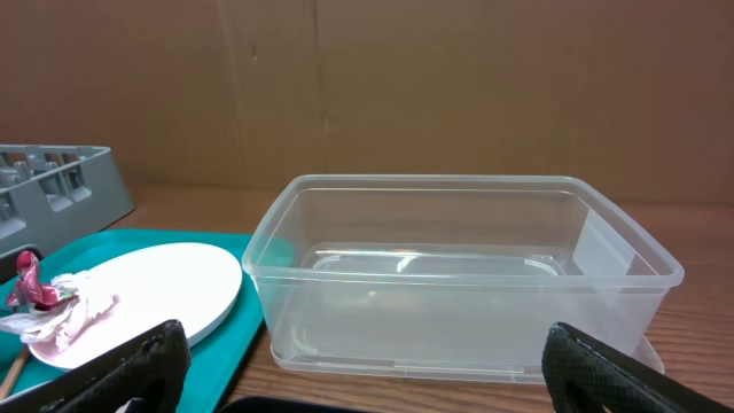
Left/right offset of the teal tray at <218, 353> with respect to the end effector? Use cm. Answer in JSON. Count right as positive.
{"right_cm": -12.9}
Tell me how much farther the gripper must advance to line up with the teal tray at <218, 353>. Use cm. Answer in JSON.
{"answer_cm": 16.9}
